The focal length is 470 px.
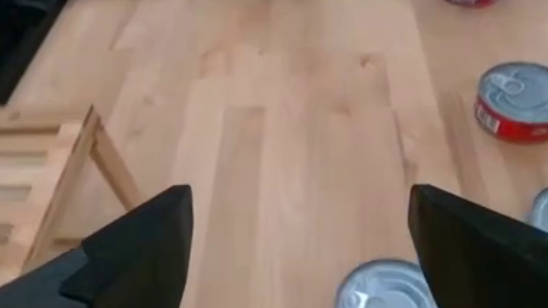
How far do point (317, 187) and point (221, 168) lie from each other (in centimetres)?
10.2

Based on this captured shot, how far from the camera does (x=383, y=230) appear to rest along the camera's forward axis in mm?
422

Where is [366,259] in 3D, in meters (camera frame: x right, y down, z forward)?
(0.079, 0.090, 0.407)

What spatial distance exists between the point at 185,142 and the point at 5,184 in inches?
9.70

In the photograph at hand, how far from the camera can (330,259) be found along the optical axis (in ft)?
1.350

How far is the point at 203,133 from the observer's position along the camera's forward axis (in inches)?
20.64

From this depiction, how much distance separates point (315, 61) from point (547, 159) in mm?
271

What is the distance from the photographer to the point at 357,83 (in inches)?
21.43

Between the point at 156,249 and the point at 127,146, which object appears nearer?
the point at 156,249

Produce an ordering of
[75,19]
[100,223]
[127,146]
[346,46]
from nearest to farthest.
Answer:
[100,223], [127,146], [346,46], [75,19]

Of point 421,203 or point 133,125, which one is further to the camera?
point 133,125

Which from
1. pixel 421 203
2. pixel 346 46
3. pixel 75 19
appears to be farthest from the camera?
pixel 75 19

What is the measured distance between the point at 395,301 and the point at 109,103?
409 mm

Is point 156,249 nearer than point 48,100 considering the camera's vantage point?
Yes

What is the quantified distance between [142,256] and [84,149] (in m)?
0.264

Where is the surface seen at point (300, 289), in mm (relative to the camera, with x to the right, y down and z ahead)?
(21, 113, 398)

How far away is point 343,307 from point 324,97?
0.838 feet

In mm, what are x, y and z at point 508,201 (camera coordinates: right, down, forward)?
(208, 42, 425)

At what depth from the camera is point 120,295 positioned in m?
0.067

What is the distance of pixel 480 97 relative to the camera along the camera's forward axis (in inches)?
18.43

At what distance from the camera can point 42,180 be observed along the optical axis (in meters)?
0.284

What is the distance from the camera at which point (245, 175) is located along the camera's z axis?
1.574ft

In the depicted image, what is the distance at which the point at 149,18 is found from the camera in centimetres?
68.6
